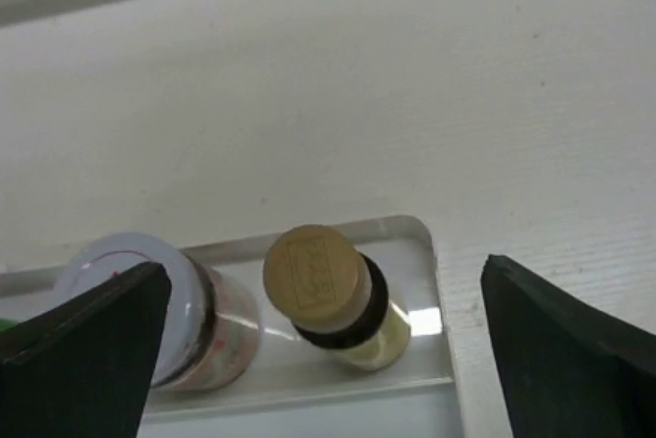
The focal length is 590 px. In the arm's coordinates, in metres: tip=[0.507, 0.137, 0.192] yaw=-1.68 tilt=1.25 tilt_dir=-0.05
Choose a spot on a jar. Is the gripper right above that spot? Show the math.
Jar: at (212, 326)
Going straight down, the gripper lands at: (332, 283)
Offset right in the picture ≈ -0.065 m
Offset up in the picture ≈ 0.002 m
Picture right, in the arm's axes = (cos(yaw), sin(yaw)) = (cos(-1.68), sin(-1.68)) = (-0.109, -0.994)
Picture up, in the arm's axes = (-sin(yaw), cos(yaw)) = (0.994, -0.109)
Move = offset right × picture right + offset up × picture up = -0.065 × (-0.109, -0.994) + 0.002 × (0.994, -0.109) = (0.009, 0.064) m
Goal = tip + move = (0.507, 0.137) + (0.009, 0.064) = (0.516, 0.201) m
Distance to move = √(0.009² + 0.064²) = 0.065 m
Lined up (within 0.02 m)? 0.065 ≥ 0.02, so no
